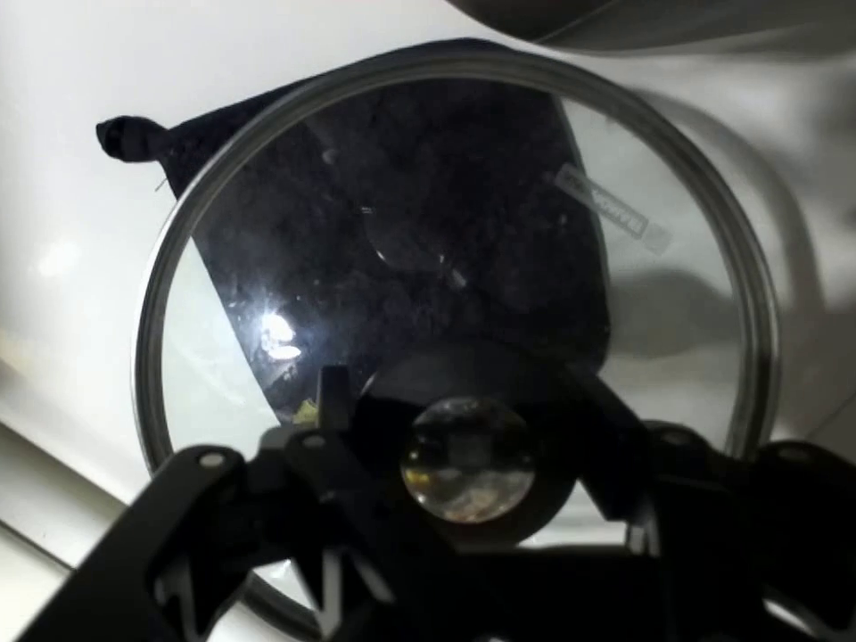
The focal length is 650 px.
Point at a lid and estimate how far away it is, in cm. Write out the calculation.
Position in the image: (458, 194)
Opposite edges: (154, 259), (757, 247)
Apparent span = √((757 - 154)² + (259 - 247)²) = 603 px
Actual span ≈ 17.2 cm
Depth = focal length × actual span / apparent span = 650 × 17.2 / 603 = 18.5 cm
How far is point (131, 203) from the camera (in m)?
0.278
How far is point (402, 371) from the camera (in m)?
0.141
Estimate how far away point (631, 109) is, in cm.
18.0
